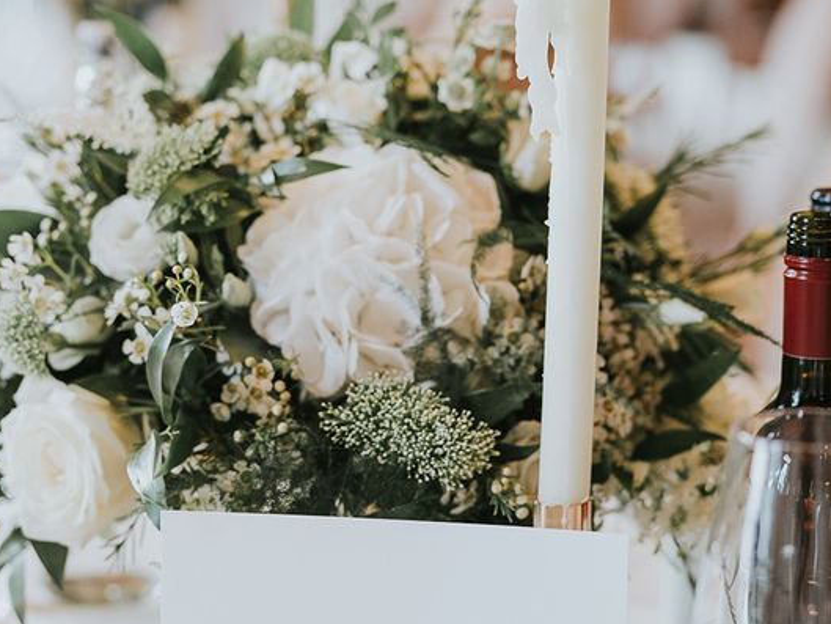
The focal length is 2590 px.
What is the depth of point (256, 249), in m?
0.98
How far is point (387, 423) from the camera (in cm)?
93.1
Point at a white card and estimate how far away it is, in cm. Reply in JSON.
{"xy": [385, 591], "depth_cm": 88.3}
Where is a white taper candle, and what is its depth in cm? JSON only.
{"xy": [572, 98], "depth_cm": 87.2}
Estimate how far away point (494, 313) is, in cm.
97.6
